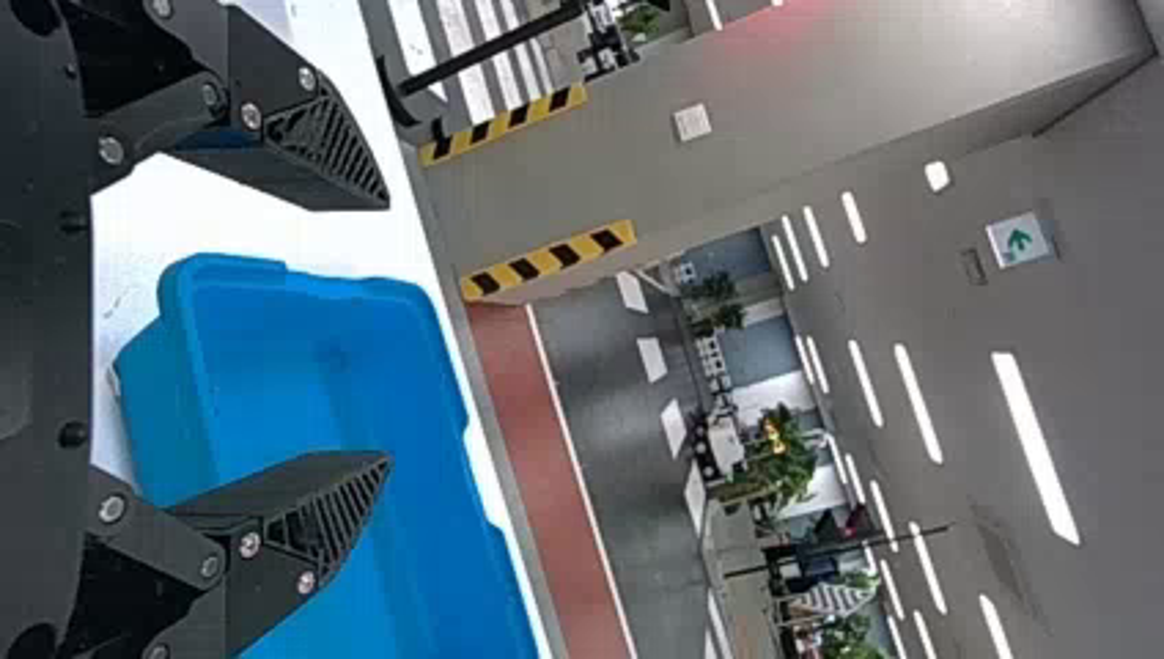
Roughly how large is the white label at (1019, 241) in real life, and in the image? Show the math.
True size ≈ 23.3 cm
Edge pixels: (1013, 217), (1026, 262)
Apparent size = √((1026 - 1013)² + (262 - 217)²) = 47 px
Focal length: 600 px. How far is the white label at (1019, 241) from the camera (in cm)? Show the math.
Distance from the camera = focal length × true size / apparent size = 600 × 23.3 / 47 = 297.4 cm
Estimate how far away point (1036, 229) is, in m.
2.932
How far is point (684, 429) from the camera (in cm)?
888.3
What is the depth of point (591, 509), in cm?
350.1
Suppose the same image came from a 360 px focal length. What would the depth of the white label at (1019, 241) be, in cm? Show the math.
Distance from the camera = focal length × true size / apparent size = 360 × 23.3 / 47 = 178.5 cm
